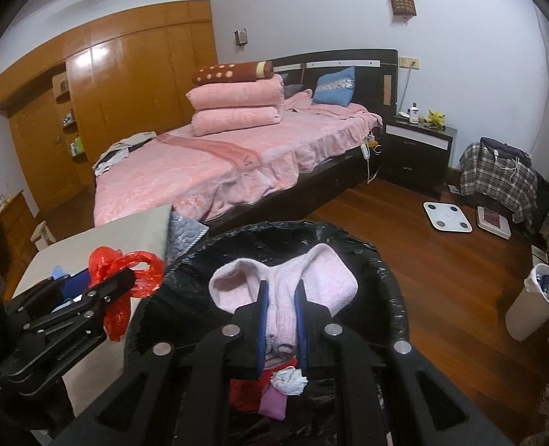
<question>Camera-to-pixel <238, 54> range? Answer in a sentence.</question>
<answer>From the lens, pixel <238, 54> is about 8.4 feet away.</answer>
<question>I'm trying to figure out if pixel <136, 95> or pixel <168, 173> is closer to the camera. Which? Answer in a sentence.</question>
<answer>From the camera's viewpoint, the closer of pixel <136, 95> and pixel <168, 173> is pixel <168, 173>.</answer>
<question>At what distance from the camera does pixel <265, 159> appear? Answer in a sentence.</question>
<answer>Looking through the camera, pixel <265, 159> is about 3.2 feet away.</answer>
